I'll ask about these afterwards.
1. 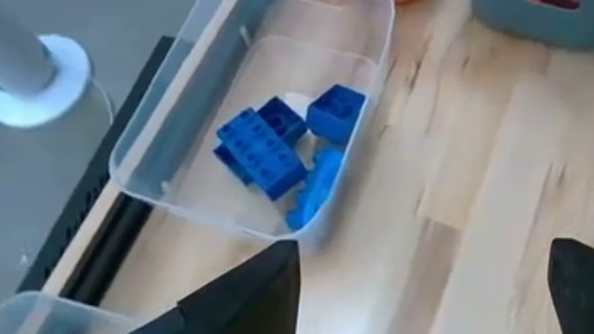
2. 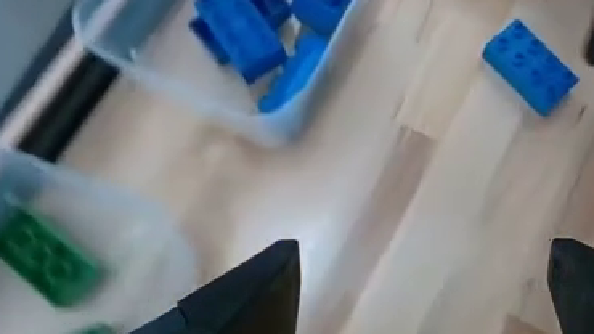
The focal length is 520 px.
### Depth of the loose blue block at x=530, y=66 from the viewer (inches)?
That's 13.8 inches.

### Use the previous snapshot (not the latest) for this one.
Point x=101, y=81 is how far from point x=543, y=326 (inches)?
Approximately 57.5 inches.

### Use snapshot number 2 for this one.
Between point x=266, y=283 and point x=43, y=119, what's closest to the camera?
Point x=266, y=283 is closer to the camera.

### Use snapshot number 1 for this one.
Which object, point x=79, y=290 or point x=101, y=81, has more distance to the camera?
Point x=101, y=81 is farther.

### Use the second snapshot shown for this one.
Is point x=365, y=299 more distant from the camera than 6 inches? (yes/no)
Yes

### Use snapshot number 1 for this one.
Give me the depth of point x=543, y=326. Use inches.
12.9 inches from the camera.

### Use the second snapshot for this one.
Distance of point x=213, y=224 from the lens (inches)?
About 14.2 inches from the camera.

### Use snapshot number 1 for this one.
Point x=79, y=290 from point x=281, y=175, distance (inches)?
Around 6.6 inches, point to point.

